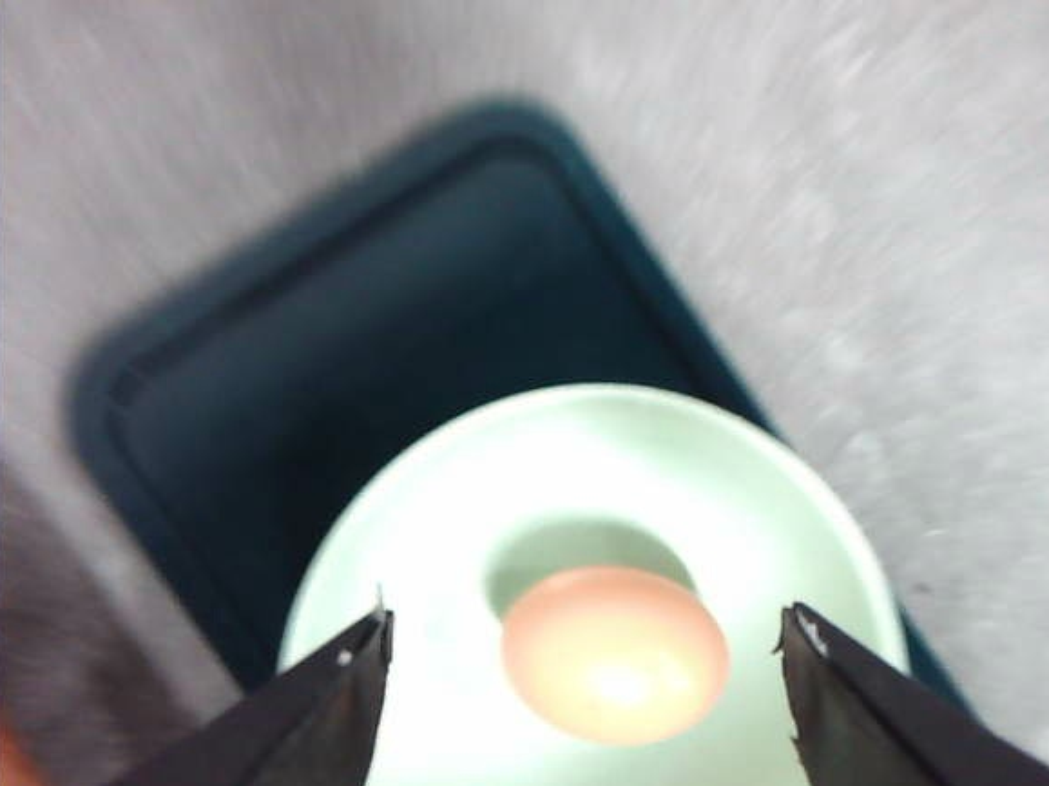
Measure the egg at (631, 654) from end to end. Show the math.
Physical size ≈ 6.1 cm
Edges: (502, 654), (727, 654)
Size in pixels = 727 - 502 = 225 px
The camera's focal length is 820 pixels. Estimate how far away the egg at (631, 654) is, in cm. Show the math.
Depth = focal length * physical size / size in pixels = 820 * 6.1 / 225 = 22.2 cm
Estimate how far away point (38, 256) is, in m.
0.233
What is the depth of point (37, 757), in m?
0.219
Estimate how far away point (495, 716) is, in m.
0.237
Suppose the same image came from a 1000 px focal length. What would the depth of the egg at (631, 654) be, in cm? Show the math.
Depth = focal length * physical size / size in pixels = 1000 * 6.1 / 225 = 27.1 cm
